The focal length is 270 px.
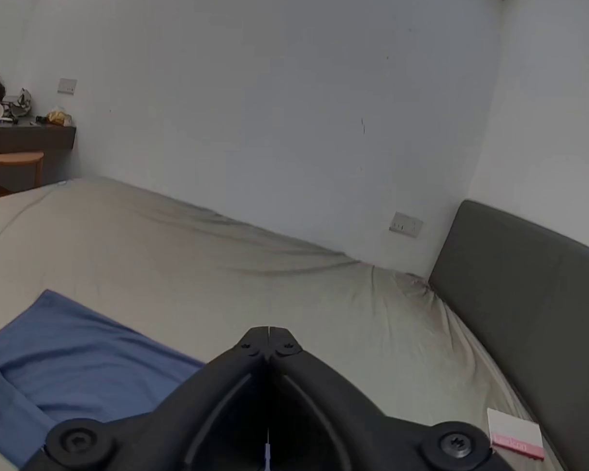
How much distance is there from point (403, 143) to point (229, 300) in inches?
43.15

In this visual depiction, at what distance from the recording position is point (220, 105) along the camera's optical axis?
1208 millimetres

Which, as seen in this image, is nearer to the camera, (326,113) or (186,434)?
(186,434)

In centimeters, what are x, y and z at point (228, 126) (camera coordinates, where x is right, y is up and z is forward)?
(-31.9, 53.2, 124.1)

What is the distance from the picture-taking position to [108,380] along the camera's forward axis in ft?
1.189

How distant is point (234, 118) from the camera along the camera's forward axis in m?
1.228

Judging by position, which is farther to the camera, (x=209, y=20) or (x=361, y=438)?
(x=209, y=20)

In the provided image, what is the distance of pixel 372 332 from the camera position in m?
0.800

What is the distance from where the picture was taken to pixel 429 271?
146.0 centimetres

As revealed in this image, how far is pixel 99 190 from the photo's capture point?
1106 mm

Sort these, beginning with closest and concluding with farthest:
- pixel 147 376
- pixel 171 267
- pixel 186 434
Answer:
pixel 186 434 < pixel 147 376 < pixel 171 267

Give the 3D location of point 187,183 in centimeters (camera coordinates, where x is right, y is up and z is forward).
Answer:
(-55.1, 26.8, 132.8)

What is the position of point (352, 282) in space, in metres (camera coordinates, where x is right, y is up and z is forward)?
(0.241, -0.197, 1.121)

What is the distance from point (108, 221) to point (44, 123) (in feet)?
3.047

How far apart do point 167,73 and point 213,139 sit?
456 mm

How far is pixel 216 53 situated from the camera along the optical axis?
112.6 cm

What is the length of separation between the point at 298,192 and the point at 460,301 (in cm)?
93.0

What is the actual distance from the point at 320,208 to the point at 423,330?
0.749 m

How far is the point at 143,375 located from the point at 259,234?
93.4cm

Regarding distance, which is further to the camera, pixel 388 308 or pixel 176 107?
pixel 176 107

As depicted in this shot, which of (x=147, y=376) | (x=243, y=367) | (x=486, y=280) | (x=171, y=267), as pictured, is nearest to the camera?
(x=243, y=367)

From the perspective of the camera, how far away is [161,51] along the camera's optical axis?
110.8 centimetres

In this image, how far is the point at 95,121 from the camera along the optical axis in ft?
4.002
